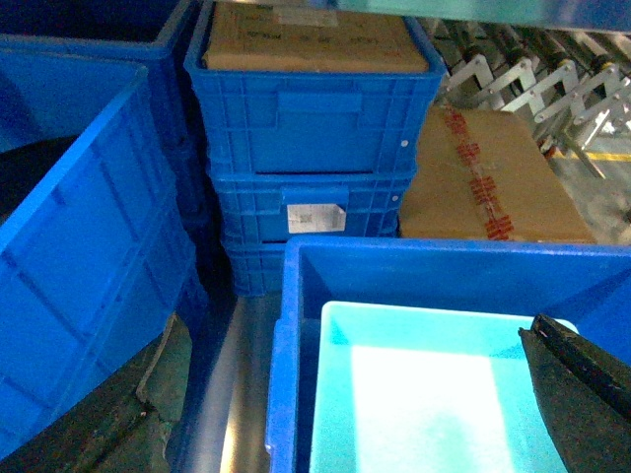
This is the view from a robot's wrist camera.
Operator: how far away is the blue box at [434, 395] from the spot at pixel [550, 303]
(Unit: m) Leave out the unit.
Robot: 0.216
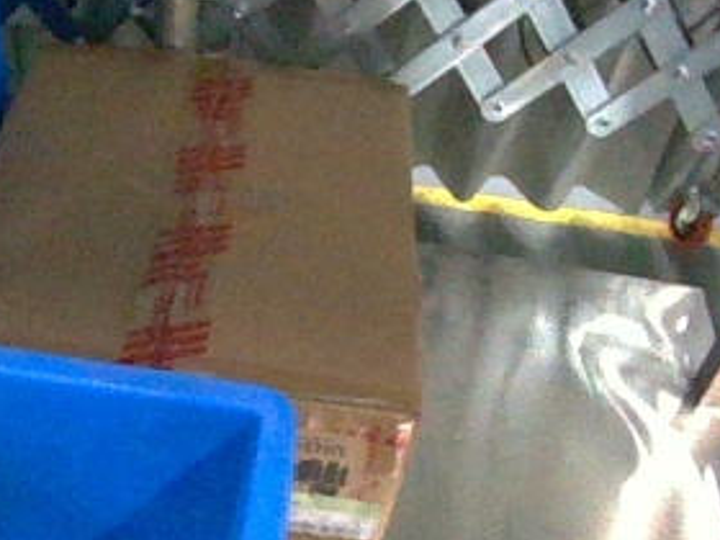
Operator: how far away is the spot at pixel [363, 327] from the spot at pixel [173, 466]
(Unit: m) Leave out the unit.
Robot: 0.304
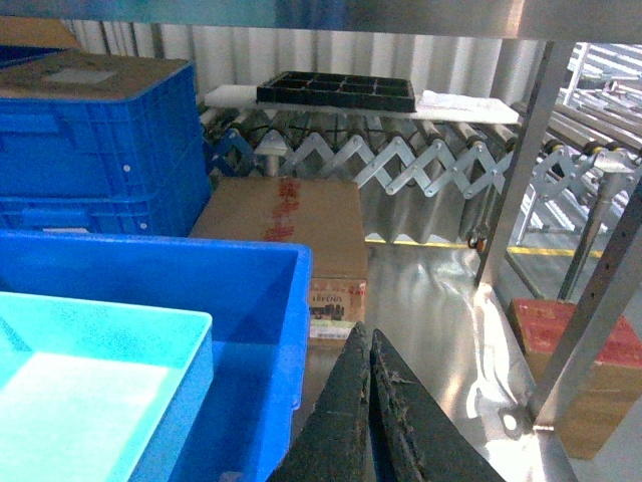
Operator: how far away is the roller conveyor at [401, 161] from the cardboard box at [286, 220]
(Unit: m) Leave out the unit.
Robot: 0.415
